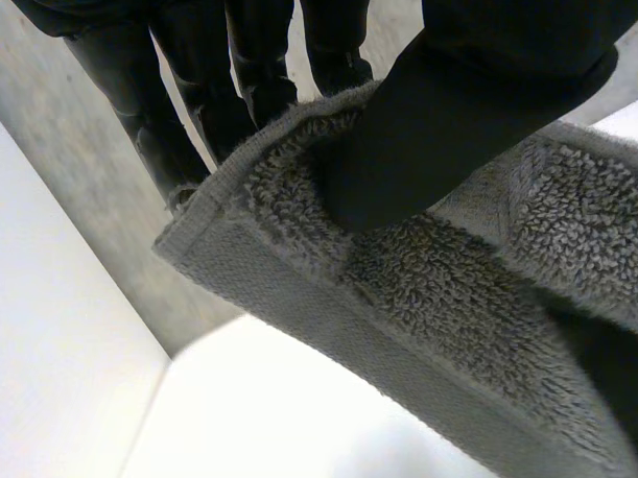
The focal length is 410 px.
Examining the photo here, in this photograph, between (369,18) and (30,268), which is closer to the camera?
(30,268)

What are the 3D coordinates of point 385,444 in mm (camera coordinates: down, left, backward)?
(179, -58, -356)

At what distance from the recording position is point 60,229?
2.042ft

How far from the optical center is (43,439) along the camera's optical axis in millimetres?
408

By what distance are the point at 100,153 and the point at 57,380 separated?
0.354 meters

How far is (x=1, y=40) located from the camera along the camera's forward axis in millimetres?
596

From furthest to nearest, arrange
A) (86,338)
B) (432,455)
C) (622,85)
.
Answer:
(622,85) → (86,338) → (432,455)

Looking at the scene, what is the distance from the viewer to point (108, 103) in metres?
0.633

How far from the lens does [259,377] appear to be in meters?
0.539

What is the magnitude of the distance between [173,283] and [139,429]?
9.66 inches

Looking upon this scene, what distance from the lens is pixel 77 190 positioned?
65.9 centimetres

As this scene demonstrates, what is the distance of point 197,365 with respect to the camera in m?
0.644

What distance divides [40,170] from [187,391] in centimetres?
41.9

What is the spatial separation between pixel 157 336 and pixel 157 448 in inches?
10.27

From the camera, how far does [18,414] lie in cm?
39.7

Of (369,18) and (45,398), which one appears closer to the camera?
(45,398)

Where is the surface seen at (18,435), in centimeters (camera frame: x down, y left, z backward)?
(18.8, 28.7, -38.8)

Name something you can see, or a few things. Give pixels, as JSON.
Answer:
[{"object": "towel", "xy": [421, 299]}]
